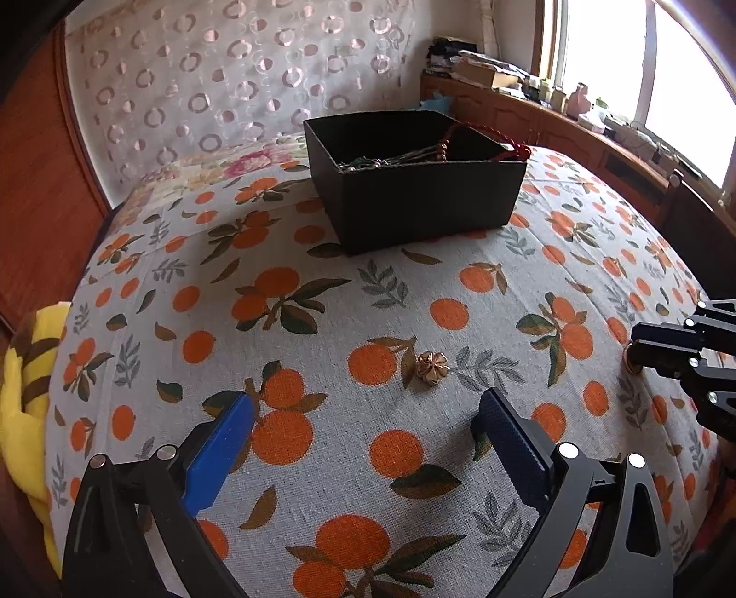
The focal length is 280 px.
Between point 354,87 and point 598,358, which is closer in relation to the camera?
point 598,358

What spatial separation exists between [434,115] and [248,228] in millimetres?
198

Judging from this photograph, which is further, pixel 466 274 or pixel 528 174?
pixel 528 174

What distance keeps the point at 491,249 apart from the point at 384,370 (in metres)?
0.115

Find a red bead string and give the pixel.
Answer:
(524, 152)

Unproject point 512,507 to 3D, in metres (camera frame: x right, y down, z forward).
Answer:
(0.060, 0.081, 0.086)

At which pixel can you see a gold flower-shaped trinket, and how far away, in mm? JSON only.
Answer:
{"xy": [431, 366], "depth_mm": 121}

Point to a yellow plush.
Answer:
(23, 391)

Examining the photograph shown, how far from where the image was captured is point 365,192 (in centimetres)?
13.6

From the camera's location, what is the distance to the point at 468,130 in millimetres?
186

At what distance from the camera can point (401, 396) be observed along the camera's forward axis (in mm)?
119

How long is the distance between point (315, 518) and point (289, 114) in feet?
7.003

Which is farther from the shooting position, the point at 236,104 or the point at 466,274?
the point at 236,104

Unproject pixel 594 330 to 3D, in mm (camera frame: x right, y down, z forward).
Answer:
(142, 11, 136)

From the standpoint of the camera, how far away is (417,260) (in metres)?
0.169

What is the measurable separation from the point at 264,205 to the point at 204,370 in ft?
0.482

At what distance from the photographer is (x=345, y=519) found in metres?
0.087

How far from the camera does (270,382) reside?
123 millimetres

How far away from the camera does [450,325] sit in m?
0.140

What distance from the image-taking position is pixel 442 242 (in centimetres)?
17.9

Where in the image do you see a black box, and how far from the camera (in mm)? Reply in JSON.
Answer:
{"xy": [416, 183], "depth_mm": 140}
